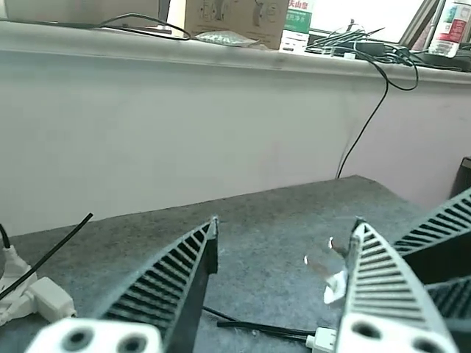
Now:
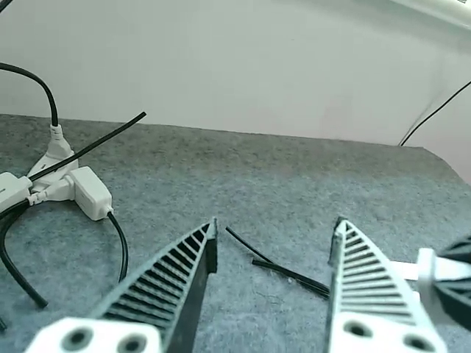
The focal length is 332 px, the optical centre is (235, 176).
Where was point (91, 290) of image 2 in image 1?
hidden
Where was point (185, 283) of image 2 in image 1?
on the gripper
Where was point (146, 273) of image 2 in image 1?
on the gripper
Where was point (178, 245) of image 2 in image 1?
on the gripper
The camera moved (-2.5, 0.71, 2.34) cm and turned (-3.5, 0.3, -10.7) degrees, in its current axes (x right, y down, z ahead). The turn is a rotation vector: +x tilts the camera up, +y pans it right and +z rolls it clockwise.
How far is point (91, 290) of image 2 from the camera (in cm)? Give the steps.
Same point in image 1: hidden, so can't triangulate
Estimated depth ≈ 25.3 cm
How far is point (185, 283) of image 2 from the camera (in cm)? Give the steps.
Same point in image 1: it moves with the camera, so can't triangulate
Estimated depth ≈ 9.3 cm
